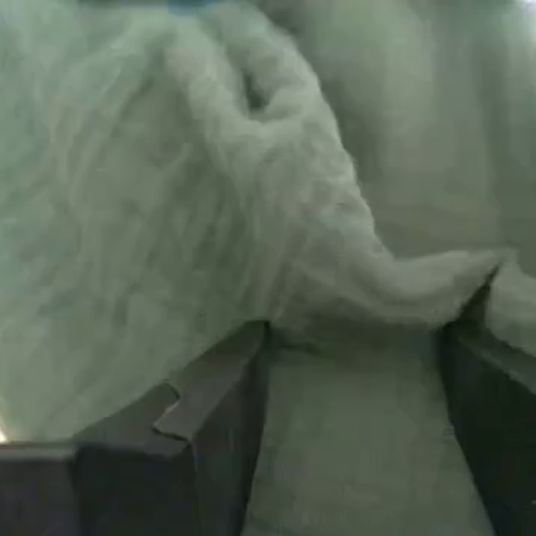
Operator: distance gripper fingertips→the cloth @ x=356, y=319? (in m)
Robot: 0.016 meters
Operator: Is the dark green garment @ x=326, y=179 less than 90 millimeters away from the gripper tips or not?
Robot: yes
